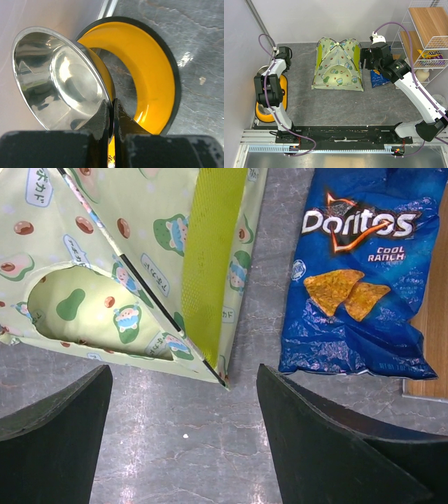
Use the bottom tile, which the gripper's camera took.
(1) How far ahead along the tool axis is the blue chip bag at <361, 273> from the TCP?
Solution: Roughly 20.0 cm
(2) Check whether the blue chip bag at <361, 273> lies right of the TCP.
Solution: Yes
